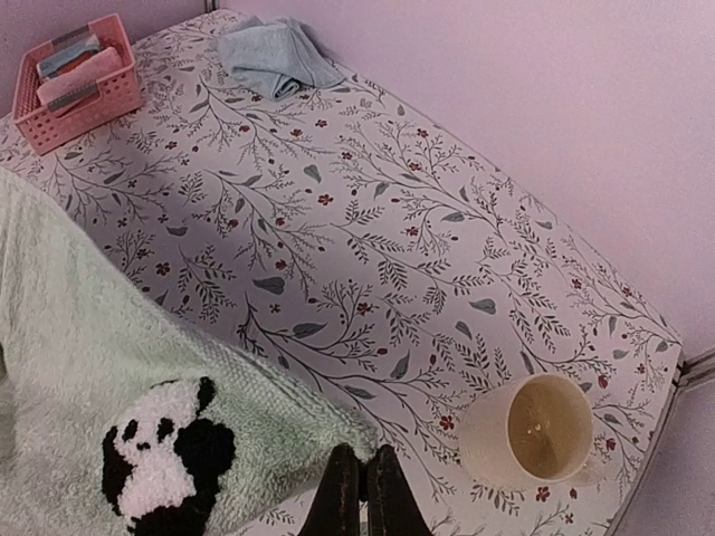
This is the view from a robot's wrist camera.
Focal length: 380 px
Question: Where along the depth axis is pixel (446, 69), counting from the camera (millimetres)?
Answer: 468 mm

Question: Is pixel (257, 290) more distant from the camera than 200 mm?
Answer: yep

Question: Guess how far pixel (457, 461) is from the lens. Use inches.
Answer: 12.1 in

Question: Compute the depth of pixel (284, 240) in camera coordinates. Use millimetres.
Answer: 405 mm

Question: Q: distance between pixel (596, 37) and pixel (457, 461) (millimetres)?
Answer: 450 mm

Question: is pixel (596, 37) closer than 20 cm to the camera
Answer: nope

